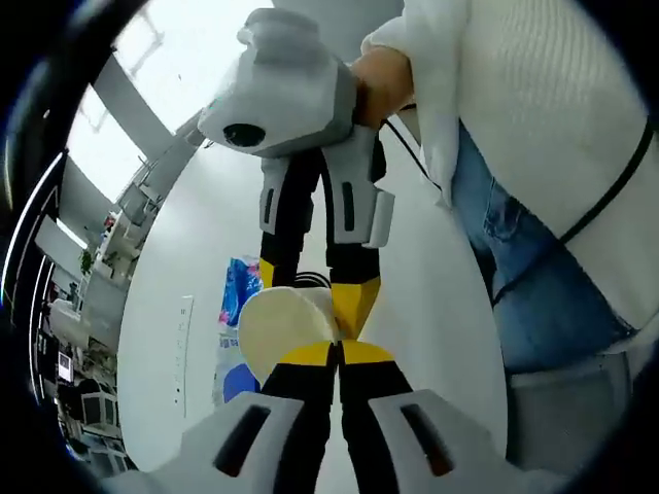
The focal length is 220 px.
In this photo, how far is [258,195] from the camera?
52.4cm

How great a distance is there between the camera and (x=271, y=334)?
12.5cm

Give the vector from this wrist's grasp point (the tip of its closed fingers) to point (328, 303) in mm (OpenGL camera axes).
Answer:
(-2, 13, -12)

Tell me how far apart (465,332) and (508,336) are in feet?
0.195

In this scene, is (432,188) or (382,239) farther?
(432,188)

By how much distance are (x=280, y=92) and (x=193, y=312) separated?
491 millimetres

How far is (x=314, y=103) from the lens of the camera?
3.24 inches

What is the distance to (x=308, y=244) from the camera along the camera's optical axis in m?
0.381

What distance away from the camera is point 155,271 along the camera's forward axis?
1.840ft

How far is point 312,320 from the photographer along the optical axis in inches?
4.84

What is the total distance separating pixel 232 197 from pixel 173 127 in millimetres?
2378

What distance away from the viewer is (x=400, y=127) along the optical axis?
0.480 metres

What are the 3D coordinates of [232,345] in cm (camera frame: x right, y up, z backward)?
(-17.2, -16.6, -30.1)

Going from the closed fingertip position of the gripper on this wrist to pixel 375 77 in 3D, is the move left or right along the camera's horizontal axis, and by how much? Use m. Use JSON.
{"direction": "right", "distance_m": 0.030}

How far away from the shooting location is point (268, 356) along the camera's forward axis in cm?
12.2

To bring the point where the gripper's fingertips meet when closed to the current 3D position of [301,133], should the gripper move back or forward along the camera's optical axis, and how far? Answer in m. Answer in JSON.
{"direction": "back", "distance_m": 0.030}

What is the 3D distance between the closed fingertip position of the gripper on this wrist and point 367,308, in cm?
2.4

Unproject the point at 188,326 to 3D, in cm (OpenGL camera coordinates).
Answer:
(-33.0, -18.3, -37.8)

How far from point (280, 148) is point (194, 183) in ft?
3.070

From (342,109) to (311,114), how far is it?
17 millimetres

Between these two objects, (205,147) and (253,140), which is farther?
(205,147)

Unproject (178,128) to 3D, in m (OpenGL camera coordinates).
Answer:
(-1.851, 1.365, -1.767)

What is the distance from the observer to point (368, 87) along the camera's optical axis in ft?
0.381

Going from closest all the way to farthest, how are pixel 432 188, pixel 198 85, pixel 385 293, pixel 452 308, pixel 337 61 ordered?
pixel 337 61 → pixel 452 308 → pixel 385 293 → pixel 432 188 → pixel 198 85

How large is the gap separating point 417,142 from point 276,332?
48.0 centimetres

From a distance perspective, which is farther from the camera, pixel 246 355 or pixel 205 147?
pixel 205 147

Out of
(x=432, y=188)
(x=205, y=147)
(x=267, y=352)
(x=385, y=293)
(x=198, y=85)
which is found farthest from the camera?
(x=198, y=85)
